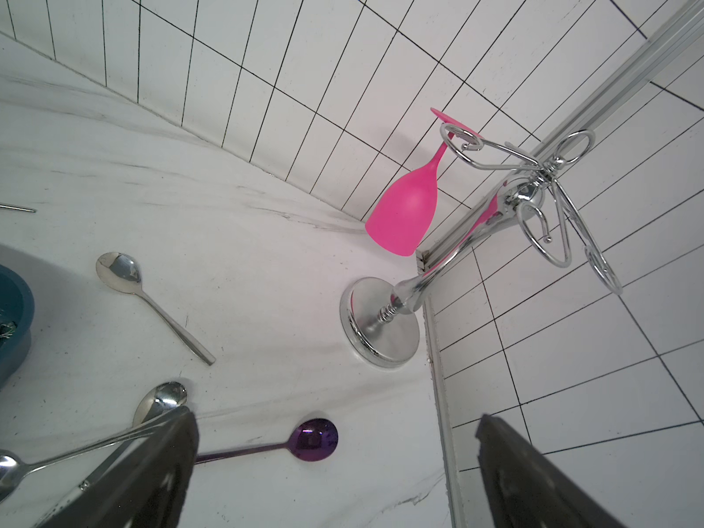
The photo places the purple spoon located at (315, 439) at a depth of 0.323 metres.
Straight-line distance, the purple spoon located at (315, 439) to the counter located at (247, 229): 0.301 metres.
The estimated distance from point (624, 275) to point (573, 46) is 0.310 metres.
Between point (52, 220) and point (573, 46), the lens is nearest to point (52, 220).
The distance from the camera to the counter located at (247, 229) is 0.466 metres.
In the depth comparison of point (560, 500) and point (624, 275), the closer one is point (560, 500).
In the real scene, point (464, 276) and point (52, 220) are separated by 0.658 metres, point to point.
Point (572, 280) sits 0.436 metres from the camera.
